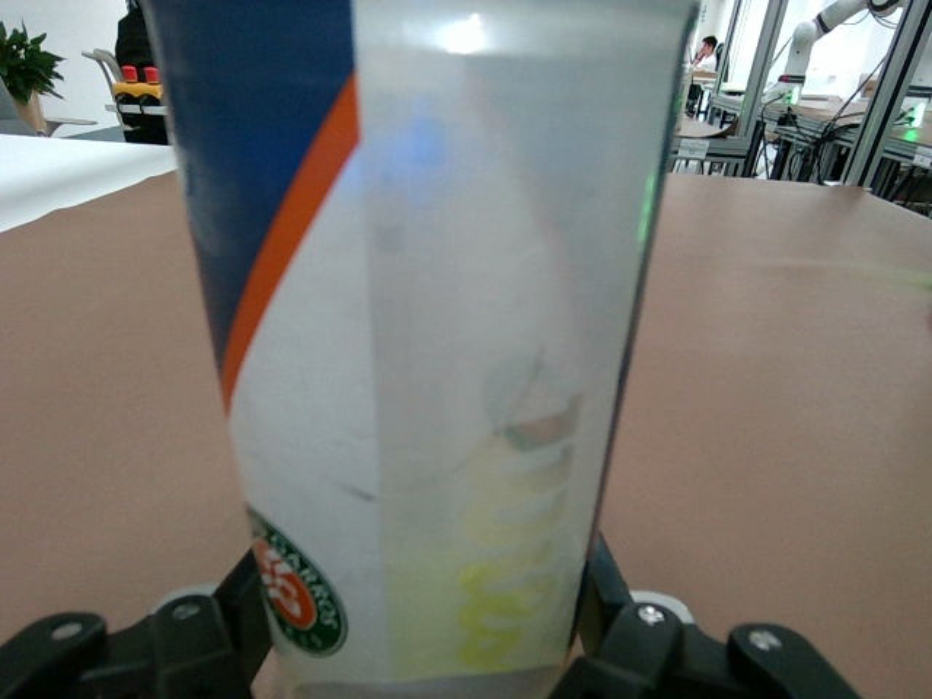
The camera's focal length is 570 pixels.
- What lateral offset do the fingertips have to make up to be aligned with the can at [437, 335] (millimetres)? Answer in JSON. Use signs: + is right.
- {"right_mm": 6}
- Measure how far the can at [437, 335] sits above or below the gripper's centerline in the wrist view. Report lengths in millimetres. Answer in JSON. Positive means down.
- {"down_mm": -73}
